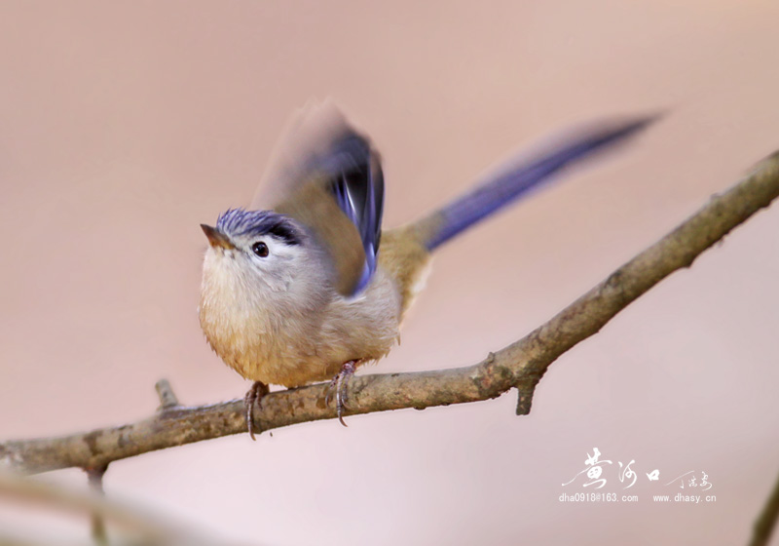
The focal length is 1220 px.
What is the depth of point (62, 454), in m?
0.296
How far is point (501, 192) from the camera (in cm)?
30.3
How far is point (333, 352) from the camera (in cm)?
29.7
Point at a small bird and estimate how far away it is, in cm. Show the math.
Pixel: (340, 254)
Edge pixels: (207, 336), (651, 118)
Size in pixels = sqrt((651 - 207)^2 + (336 - 118)^2) = 495 px
True size ≈ 12.2 cm
Depth = focal length * true size / size in pixels = 1220 * 12.2 / 495 = 30.1 cm
